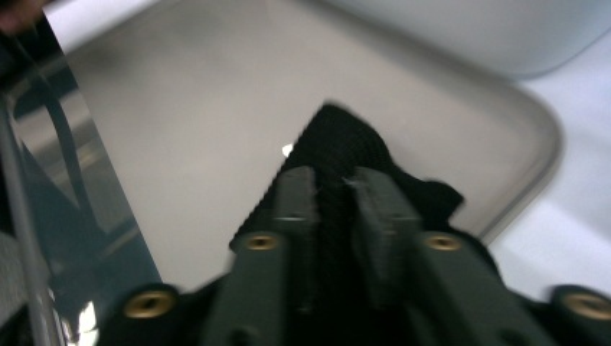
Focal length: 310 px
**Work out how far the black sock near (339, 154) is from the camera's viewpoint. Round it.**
11 centimeters

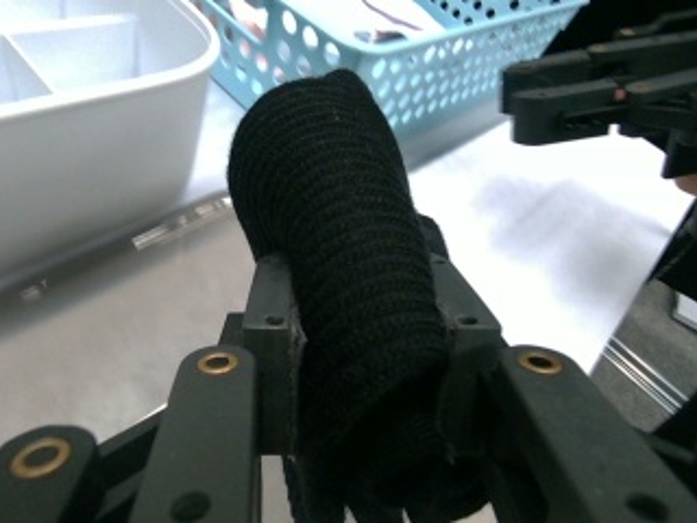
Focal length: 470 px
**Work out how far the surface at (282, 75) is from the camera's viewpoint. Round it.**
25 centimeters

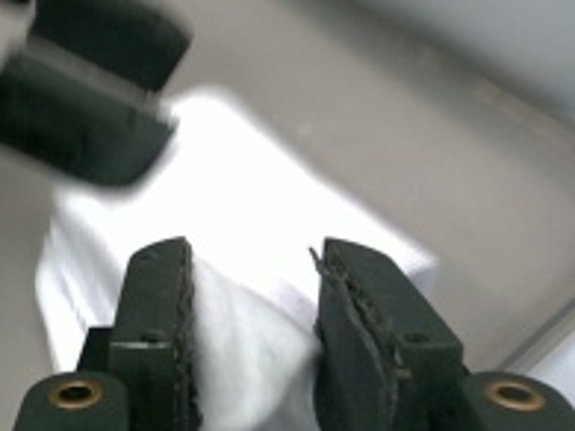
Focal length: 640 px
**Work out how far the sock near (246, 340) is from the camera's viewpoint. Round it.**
9 centimeters

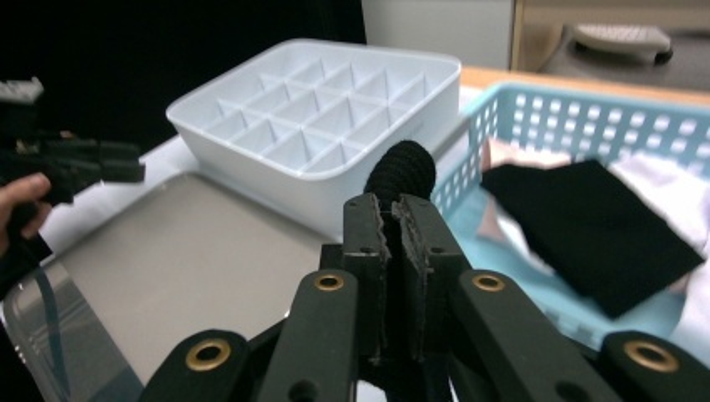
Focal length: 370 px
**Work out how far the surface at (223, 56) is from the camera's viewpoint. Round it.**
137 centimeters

